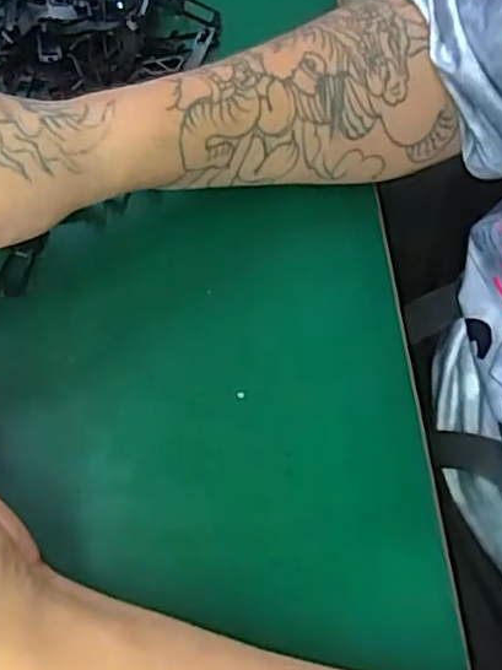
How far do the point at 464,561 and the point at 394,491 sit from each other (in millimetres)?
115

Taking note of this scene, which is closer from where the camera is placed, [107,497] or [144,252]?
[107,497]

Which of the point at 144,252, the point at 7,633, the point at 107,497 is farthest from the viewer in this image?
the point at 144,252

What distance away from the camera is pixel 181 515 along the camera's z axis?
34.3cm

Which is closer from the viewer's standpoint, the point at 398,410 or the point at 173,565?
the point at 173,565

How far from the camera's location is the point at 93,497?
1.098 feet

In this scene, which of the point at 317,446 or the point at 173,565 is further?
the point at 317,446

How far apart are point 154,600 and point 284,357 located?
5.08 inches

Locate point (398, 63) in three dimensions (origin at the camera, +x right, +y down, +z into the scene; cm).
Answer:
(7.6, -14.2, 36.0)

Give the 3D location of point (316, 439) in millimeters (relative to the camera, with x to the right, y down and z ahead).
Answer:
(30, 49, 373)

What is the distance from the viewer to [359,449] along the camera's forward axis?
1.245 ft

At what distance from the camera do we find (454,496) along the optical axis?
45.2 cm

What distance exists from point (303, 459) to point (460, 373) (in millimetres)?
131

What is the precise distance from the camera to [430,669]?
36.1 cm

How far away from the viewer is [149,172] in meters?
0.31

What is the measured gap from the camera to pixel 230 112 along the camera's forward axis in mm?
321

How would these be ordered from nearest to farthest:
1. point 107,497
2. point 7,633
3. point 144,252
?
1. point 7,633
2. point 107,497
3. point 144,252

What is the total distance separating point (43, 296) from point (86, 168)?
9.3 cm

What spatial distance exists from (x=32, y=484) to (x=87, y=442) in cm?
3.1

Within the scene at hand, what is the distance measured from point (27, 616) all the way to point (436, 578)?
205mm

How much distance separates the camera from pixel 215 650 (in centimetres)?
29.1

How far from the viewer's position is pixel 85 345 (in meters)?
0.36

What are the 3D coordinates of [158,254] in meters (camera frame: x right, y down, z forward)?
(-0.050, -0.044, 0.374)
